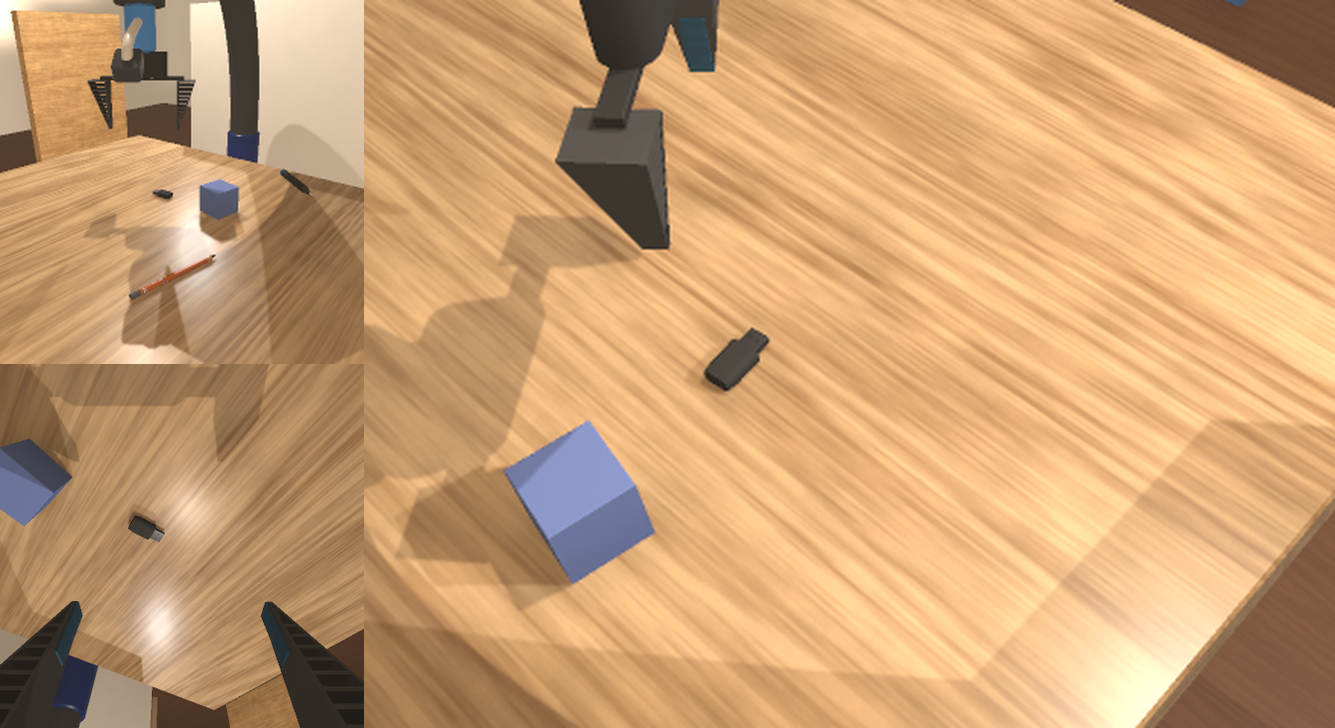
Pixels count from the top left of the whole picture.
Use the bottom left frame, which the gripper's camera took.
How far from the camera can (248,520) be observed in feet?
0.840

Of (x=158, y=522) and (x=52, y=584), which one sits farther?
(x=52, y=584)

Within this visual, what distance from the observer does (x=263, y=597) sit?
1.047ft

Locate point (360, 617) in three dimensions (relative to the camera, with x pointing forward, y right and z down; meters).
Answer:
(0.351, 0.259, 0.104)

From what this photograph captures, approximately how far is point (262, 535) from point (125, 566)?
164 millimetres

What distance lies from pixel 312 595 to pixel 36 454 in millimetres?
358

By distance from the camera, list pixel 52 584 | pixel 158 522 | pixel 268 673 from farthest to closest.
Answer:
1. pixel 268 673
2. pixel 52 584
3. pixel 158 522

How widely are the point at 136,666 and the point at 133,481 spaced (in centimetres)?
32.1

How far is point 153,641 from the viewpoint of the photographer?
1.174 ft

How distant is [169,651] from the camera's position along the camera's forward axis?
0.373 metres

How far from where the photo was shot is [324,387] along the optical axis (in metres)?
0.196

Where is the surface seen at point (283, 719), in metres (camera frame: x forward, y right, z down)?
(1.919, 0.819, 1.415)

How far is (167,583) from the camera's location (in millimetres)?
297

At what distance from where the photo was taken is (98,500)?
23.3 centimetres

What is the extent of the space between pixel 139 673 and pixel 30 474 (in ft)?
1.197

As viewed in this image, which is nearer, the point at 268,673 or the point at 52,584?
the point at 52,584

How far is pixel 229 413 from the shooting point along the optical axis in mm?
200
